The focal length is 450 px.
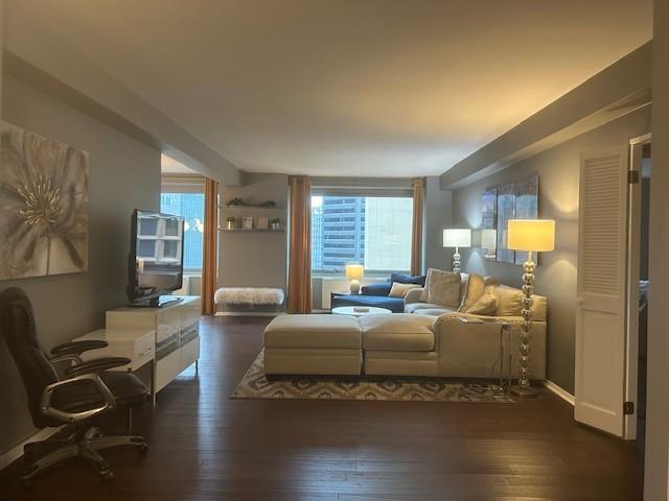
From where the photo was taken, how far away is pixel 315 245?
8.33 metres

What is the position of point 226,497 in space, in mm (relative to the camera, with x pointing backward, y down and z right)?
(-2260, 1255, -549)

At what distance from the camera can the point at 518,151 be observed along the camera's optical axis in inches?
172

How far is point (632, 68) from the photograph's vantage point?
2.62 metres

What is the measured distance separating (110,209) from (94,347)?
1.27 meters

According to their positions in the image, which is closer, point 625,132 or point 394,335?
point 625,132

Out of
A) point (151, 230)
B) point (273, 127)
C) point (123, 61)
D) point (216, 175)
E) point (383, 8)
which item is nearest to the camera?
point (383, 8)

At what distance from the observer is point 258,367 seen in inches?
177

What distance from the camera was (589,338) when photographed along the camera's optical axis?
3.18 meters

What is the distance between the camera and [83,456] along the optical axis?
2459 millimetres

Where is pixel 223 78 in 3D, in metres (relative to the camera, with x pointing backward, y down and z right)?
(-3.17, -1.23, -0.79)

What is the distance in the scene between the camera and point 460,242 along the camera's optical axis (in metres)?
6.49

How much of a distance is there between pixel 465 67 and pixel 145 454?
3171 mm

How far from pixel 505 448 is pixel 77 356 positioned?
2.76m

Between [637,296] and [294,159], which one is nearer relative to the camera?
[637,296]

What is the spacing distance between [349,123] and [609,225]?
94.9 inches

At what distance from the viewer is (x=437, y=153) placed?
576cm

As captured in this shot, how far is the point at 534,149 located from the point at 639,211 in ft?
4.95

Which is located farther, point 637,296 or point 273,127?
point 273,127

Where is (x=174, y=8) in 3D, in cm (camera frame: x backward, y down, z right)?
(-226, -123, -81)

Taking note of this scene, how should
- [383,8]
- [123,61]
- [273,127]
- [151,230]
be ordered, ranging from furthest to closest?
[273,127] → [151,230] → [123,61] → [383,8]

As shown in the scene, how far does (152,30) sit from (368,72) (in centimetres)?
137

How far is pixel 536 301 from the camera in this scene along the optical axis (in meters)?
4.09
